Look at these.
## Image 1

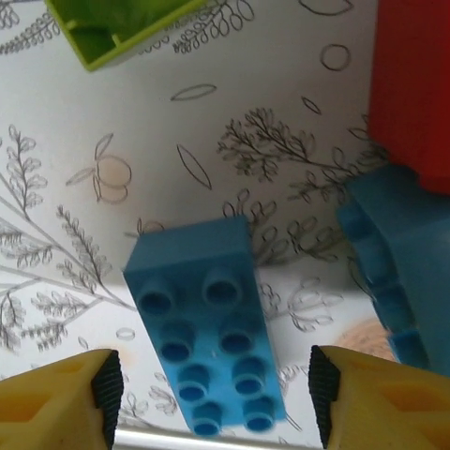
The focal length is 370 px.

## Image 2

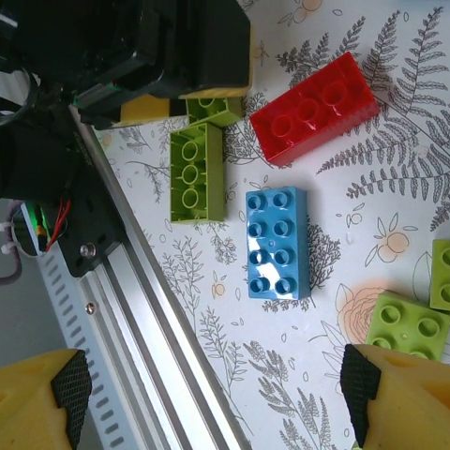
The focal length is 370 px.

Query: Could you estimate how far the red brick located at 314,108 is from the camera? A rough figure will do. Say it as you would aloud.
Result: two hundred one millimetres
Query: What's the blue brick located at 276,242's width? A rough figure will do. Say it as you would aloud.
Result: thirty-five millimetres
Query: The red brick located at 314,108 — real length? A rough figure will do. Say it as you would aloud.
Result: sixty-four millimetres
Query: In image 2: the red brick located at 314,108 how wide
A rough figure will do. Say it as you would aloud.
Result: thirty-six millimetres
